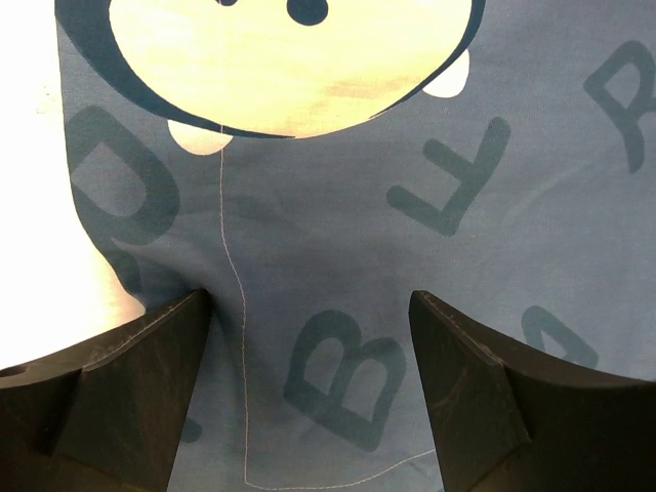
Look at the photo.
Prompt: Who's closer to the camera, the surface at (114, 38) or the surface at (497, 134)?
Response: The surface at (114, 38).

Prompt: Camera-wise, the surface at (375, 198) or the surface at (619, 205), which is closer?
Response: Going with the surface at (375, 198).

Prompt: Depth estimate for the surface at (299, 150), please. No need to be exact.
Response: 15 centimeters.

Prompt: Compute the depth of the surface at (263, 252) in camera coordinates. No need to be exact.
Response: Its depth is about 15 centimeters.

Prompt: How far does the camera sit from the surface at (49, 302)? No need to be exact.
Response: About 13 centimeters from the camera.

